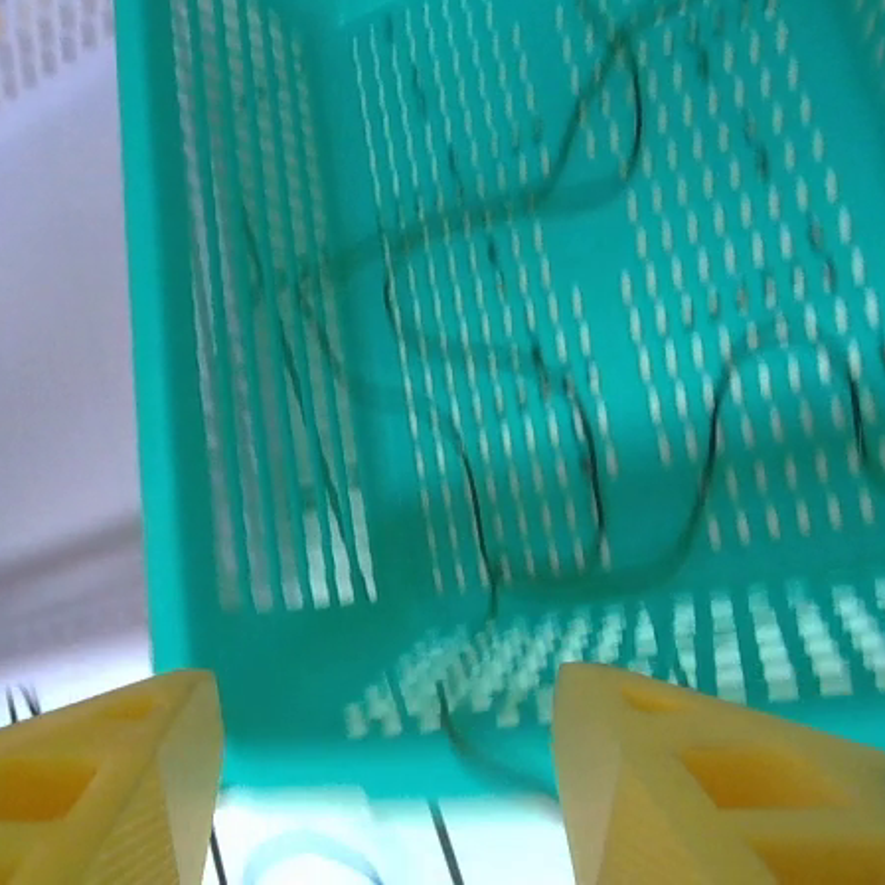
Sideways distance, fingertips to the teal basket at (569,261), in centimeters? Number only. Use signs: + is right. +7.3
How much approach distance remains between the fingertips and the teal basket at (569,261), in centimeters? Number only. 22.3
